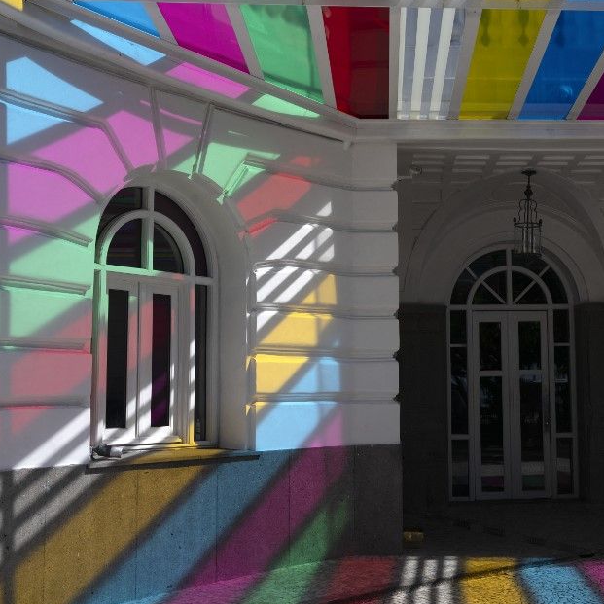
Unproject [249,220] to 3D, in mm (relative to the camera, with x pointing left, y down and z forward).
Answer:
(425, -661, 8041)

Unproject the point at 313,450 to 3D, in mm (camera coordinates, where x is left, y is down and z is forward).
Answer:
(-99, 1258, 8394)

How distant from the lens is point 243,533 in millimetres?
7802

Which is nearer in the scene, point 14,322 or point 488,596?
point 14,322

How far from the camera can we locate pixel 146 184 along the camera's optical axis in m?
7.61

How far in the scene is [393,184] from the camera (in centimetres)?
909

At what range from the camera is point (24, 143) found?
6.23 m

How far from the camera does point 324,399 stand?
8568 mm

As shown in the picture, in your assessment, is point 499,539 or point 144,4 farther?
point 499,539

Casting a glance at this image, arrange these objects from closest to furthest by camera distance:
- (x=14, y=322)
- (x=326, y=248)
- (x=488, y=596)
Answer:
(x=14, y=322), (x=488, y=596), (x=326, y=248)

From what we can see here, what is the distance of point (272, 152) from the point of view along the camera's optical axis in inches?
326

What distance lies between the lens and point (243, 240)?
8.03m

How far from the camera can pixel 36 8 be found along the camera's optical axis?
614 cm

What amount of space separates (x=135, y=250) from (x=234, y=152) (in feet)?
3.73

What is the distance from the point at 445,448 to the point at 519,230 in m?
2.83

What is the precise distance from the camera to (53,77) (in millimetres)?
6456

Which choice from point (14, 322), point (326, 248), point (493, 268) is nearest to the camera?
point (14, 322)

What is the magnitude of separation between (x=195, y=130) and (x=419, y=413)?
5.48m

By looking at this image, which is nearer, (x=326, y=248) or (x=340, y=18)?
(x=340, y=18)

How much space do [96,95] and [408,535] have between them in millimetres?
4993

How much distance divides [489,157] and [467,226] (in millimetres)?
2294

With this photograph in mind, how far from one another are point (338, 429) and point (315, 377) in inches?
20.9

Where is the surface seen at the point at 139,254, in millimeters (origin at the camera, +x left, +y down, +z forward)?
(1250, -367, 7644)
